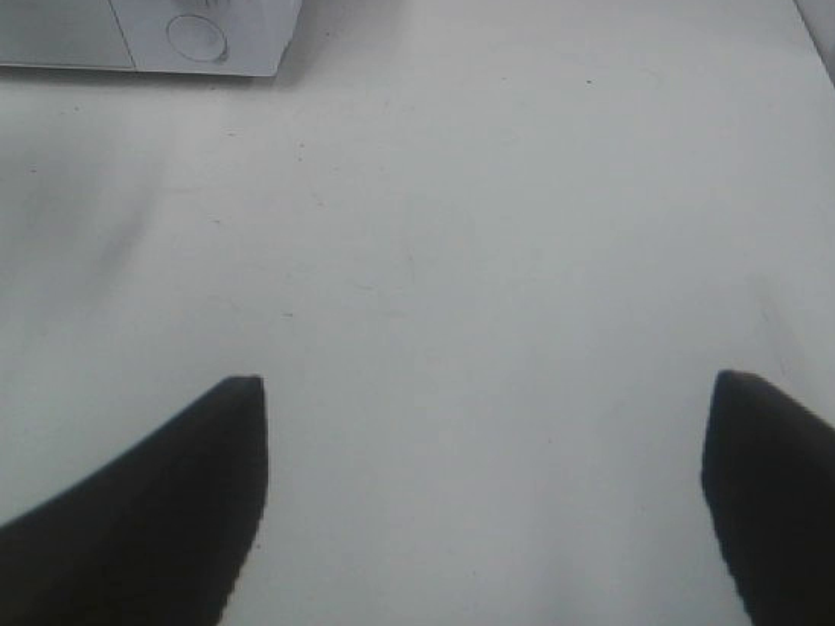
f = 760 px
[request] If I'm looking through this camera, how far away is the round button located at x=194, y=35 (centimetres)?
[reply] 49
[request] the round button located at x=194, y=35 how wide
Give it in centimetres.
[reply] 3
